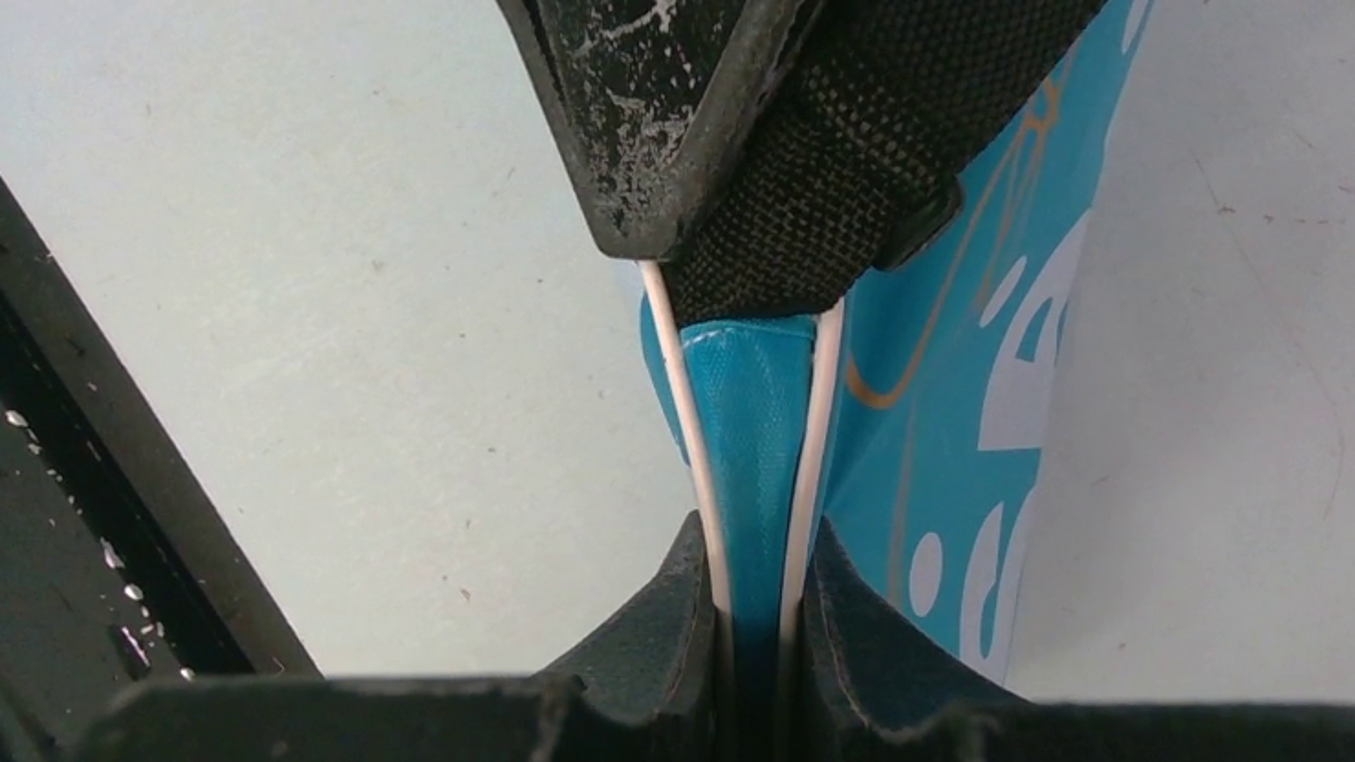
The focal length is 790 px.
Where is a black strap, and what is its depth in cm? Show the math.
Pixel: (916, 74)
Opposite edges: (783, 85), (956, 208)
Size in pixels = √((956 − 783)² + (208 − 85)²) = 212 px
Real size ≈ 2.3 cm
Distance = focal length × real size / size in pixels = 790 × 2.3 / 212 = 8.6 cm
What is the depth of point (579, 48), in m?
0.082
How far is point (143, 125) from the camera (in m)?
0.260
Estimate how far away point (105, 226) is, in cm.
25.9
